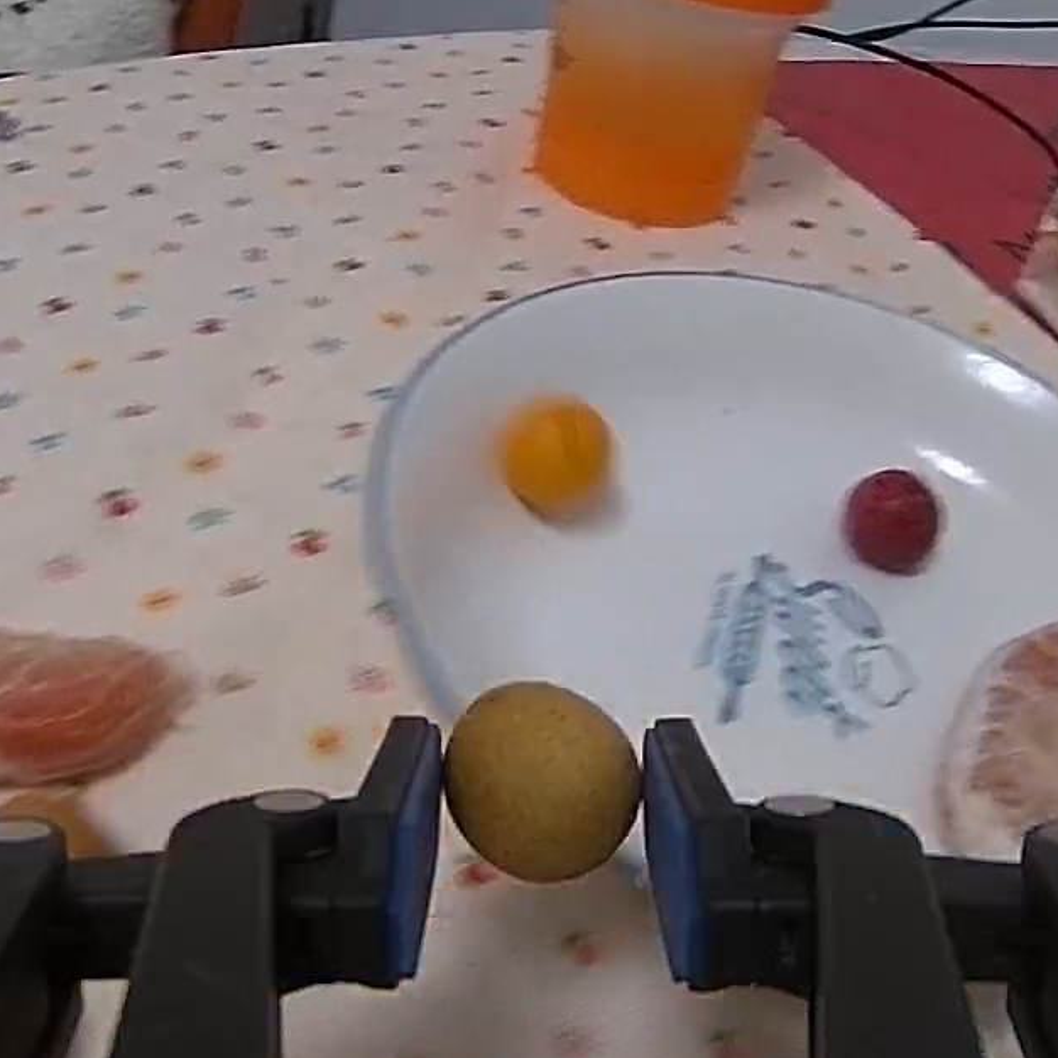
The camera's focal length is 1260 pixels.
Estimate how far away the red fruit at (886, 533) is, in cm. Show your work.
Physical span ≈ 2.5 cm
Endpoints: (875, 569), (907, 471)
Apparent span = √((907 − 875)² + (569 − 471)²) = 103 px
Depth = focal length × physical span ÷ apparent span = 1260 × 2.5 ÷ 103 = 30.6 cm
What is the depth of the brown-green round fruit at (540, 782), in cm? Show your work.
Physical span ≈ 2.4 cm
Endpoints: (453, 730), (626, 834)
Apparent span = √((626 − 453)² + (834 − 730)²) = 202 px
Depth = focal length × physical span ÷ apparent span = 1260 × 2.4 ÷ 202 = 15.0 cm
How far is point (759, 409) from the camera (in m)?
0.329
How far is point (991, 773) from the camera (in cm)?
23.2
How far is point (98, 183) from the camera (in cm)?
38.9
